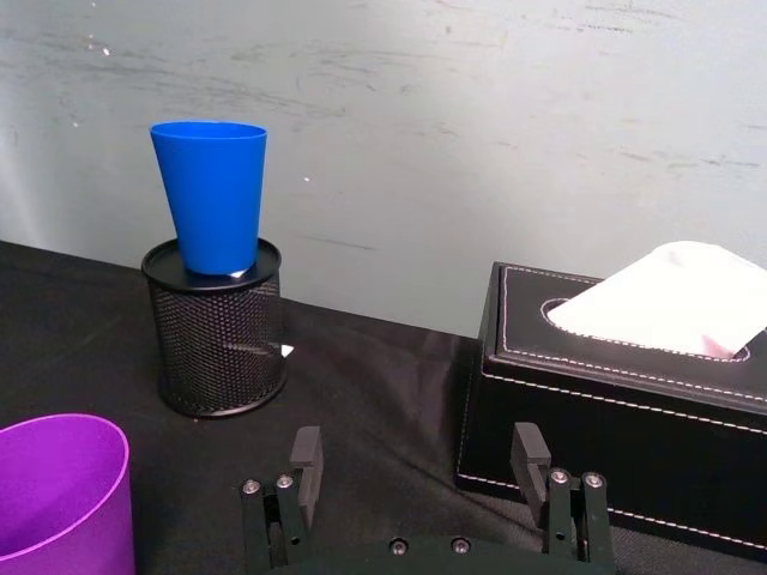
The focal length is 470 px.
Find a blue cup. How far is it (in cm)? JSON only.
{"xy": [211, 161], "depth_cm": 24.5}
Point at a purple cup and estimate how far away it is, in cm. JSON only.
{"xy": [65, 490], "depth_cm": 20.2}
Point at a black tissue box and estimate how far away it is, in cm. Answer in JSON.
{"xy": [669, 424], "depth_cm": 22.0}
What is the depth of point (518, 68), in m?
0.548
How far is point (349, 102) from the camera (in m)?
0.620
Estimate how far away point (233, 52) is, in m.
0.635
